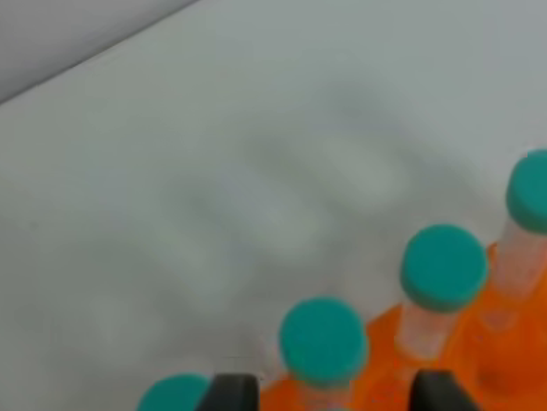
### For this image, determine the depth of point [348, 215]. Measure in mm. Tell me briefly.
Around 356 millimeters.

### I want to know how far point [344, 247] is from the camera. Measure in mm. Tell me briefly.
It's 348 millimeters away.

### Determine whether point [508, 323] or point [256, 350] is closer to the camera. Tell me briefly.
Point [508, 323], by the look of it.

### When you look at this picture and think about how far things are from the camera, which would you say is nearer, point [529, 357] or point [412, 223]? Tell me briefly.
Point [529, 357], by the look of it.

### What's the camera's distance to point [121, 219] in mm? Tell me briefly.
358 millimeters, roughly.

### how far apart point [508, 323] and point [344, 247]
Measure in mm. Tell me briefly.
roughly 87 millimeters

### Point [121, 219] is how far from point [256, 350] in mm? Tell me briefly.
Around 82 millimeters, point to point.

### Estimate, in the real 3D scene, the distance from point [529, 357] to point [348, 215]. Measure in mm. Tell me briefly.
It's about 107 millimeters.

